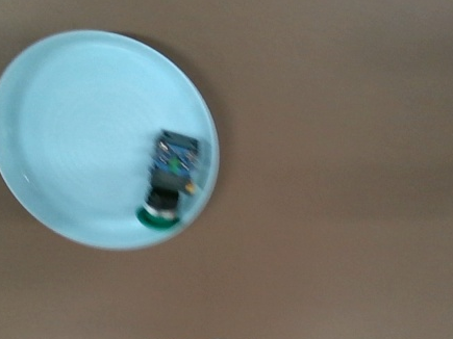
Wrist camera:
- the light blue plate_width (cm): 18.7
- the light blue plate distance from lens (cm): 32.7
